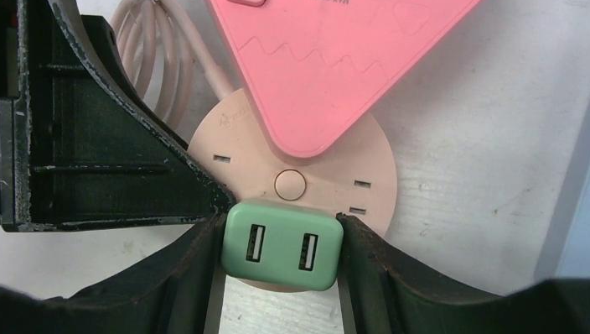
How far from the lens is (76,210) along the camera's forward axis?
0.141m

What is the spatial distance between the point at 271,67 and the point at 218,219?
0.061m

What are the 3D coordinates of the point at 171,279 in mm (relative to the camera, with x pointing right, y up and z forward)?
(-27, -25, 79)

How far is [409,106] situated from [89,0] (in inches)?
10.52

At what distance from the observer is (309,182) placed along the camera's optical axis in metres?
0.165

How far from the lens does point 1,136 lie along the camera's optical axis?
0.124 metres

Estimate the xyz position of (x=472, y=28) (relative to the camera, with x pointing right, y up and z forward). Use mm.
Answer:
(95, 74, 198)

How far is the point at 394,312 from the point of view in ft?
0.225

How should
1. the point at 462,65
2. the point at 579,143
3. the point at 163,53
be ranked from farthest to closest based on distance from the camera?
1. the point at 163,53
2. the point at 462,65
3. the point at 579,143

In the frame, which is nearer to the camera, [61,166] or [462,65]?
[61,166]

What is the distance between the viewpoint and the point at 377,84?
0.452 feet

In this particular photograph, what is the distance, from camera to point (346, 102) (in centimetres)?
13.9

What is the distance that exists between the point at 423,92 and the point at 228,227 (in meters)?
0.136

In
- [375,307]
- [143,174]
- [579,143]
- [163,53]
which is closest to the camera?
[375,307]

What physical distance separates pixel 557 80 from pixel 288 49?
0.139 m

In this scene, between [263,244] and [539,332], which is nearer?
[539,332]

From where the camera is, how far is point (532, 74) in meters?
0.185

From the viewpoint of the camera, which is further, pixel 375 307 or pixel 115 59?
pixel 115 59

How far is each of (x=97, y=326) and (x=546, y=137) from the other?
0.203 metres

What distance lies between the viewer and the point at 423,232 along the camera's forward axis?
0.189m

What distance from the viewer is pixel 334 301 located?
197 millimetres

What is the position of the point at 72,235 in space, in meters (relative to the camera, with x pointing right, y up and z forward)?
(-0.163, -0.050, 0.261)

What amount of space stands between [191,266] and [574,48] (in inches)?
8.09
